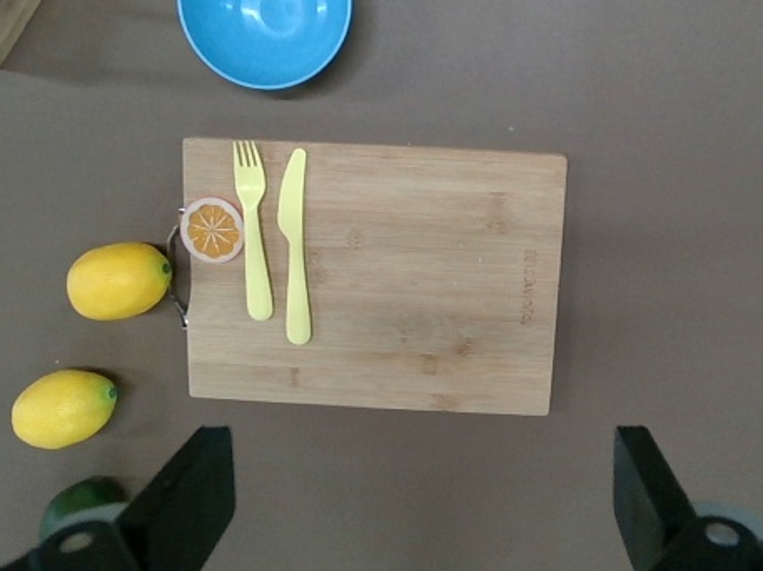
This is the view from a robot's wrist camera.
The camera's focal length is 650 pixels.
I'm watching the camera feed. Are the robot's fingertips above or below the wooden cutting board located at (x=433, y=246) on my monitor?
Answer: The robot's fingertips appear below the wooden cutting board located at (x=433, y=246) in the picture.
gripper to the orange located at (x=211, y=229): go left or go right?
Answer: The answer is left.
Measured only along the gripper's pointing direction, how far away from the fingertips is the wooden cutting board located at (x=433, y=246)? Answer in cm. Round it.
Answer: 40 cm forward.
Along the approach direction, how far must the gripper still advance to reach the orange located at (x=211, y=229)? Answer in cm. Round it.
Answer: I'd say 40 cm.
